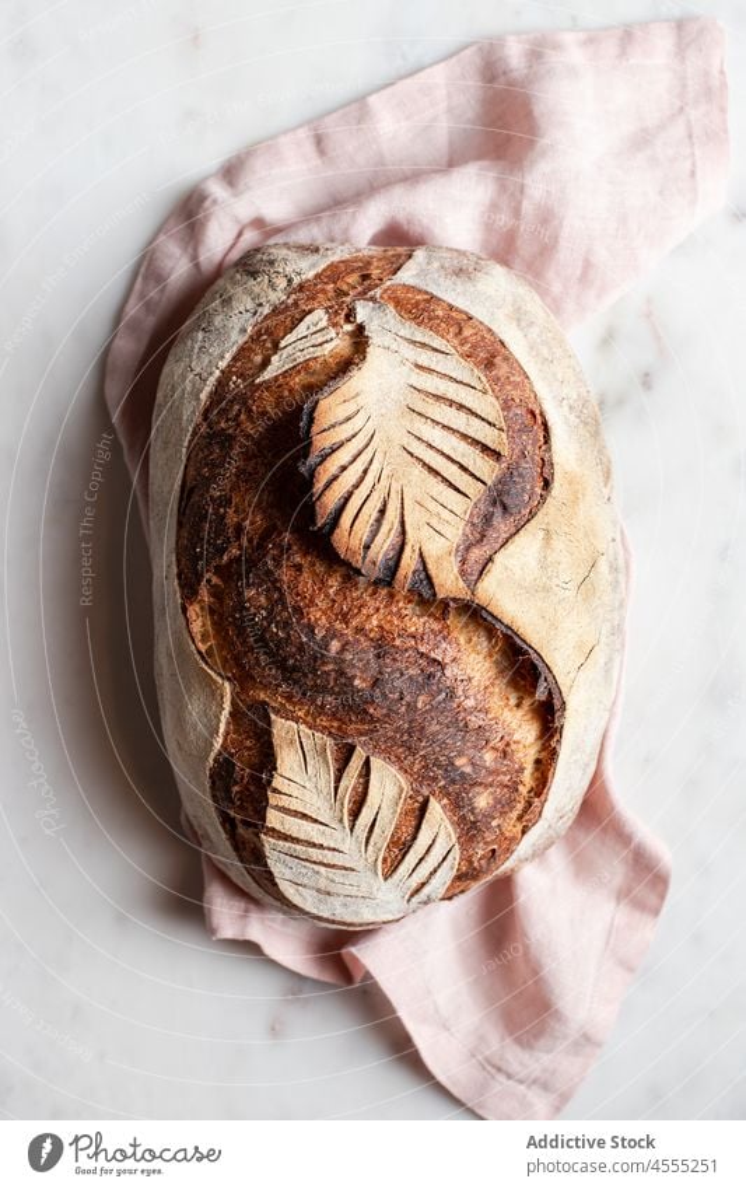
So how far away from us is the pink linen cloth in this picture? Answer in a sentence.
=> The pink linen cloth lies at roughly 66.1 centimeters from the camera.
So how far away from us is the bread loaf located at [379, 574] in this picture? Answer in a sentence.
=> The bread loaf located at [379, 574] lies at roughly 54.2 centimeters from the camera.
Is the bread loaf located at [379, 574] more than 30 centimeters in width?
=> nope
Give me the longest visible dimension of the bread loaf located at [379, 574]. Answer in a sentence.
=> The object referred to as the bread loaf located at [379, 574] is roughly 23.2 centimeters long.
